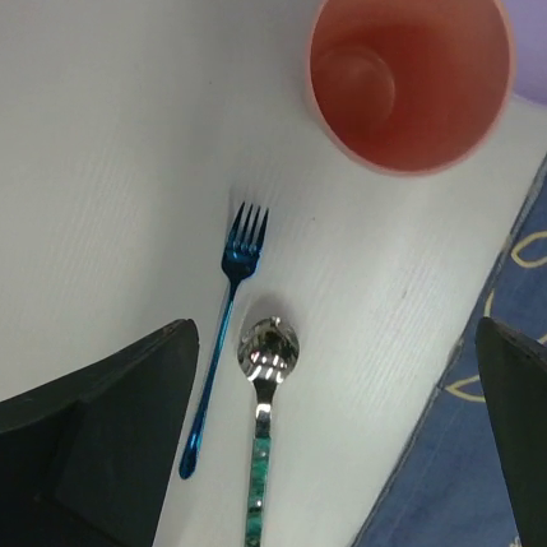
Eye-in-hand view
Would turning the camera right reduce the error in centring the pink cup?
Yes

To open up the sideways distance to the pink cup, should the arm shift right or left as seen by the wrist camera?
Left

